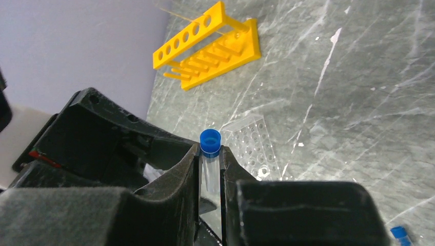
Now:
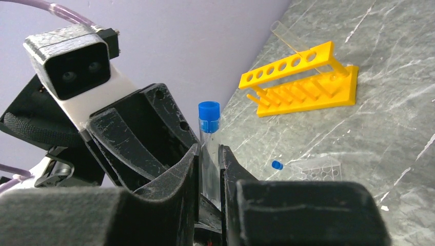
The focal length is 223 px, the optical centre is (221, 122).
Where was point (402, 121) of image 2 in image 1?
[299, 63]
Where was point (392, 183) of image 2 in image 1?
[302, 122]
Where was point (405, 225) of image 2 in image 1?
[317, 154]
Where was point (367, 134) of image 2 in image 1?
[276, 82]
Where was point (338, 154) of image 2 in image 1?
[258, 107]
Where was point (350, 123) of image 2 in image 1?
[261, 76]
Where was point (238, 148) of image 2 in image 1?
[176, 127]
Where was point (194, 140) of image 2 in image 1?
moved
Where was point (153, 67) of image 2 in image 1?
[53, 71]
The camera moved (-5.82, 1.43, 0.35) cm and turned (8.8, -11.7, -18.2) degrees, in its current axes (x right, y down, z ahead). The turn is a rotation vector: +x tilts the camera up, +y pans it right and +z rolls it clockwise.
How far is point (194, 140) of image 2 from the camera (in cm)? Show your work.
Same point in image 1: it moved, so can't triangulate
Estimated depth ≈ 18.2 cm
